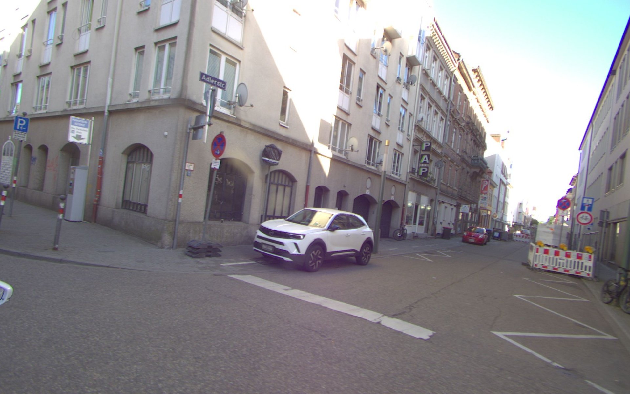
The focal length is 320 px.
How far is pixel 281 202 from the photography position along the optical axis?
469 inches

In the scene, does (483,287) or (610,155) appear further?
(610,155)

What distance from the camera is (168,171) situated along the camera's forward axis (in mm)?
8293

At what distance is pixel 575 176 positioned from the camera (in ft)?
185

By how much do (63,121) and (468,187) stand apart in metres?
36.3

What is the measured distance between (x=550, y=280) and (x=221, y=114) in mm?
13269

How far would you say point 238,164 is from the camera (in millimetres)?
10234

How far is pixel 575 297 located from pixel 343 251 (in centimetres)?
697

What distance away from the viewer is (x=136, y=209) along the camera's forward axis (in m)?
9.45

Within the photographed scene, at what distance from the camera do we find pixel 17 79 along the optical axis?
15.1 metres

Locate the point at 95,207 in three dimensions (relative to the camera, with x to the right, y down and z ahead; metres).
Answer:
(-6.85, 0.05, 10.07)

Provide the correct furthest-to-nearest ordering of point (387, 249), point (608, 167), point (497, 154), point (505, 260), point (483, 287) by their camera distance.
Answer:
point (497, 154), point (608, 167), point (505, 260), point (387, 249), point (483, 287)

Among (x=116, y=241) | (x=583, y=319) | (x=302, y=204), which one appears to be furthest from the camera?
(x=302, y=204)

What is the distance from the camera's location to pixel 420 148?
22536mm

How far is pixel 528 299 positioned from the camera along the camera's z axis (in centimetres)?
810

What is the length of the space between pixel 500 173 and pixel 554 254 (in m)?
50.1

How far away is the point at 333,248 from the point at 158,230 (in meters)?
4.54

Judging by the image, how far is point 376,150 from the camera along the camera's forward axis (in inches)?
688

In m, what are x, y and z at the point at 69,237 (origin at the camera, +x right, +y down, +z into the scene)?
(-5.88, 0.72, 7.71)

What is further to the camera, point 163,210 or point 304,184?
point 304,184

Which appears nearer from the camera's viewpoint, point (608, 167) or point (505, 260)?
point (505, 260)

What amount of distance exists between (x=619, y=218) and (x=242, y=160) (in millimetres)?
24059

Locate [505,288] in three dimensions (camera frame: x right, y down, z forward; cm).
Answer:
(535, 226, 919)
